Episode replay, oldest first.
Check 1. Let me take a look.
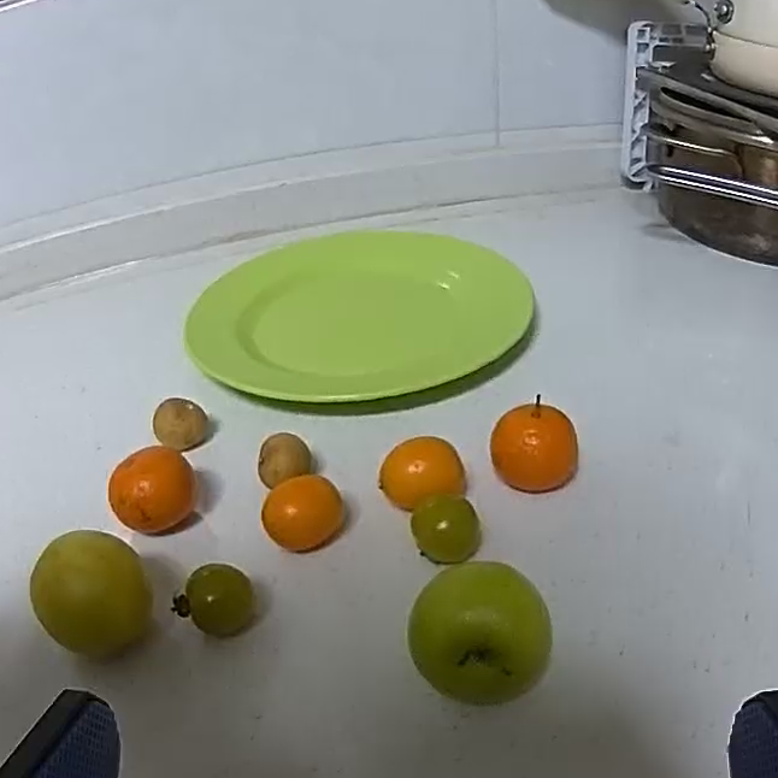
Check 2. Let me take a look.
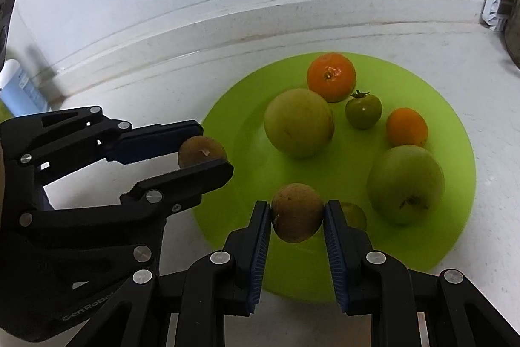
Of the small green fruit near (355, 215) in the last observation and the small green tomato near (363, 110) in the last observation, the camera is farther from the small green tomato.
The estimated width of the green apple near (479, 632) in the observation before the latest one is 5.0 cm.
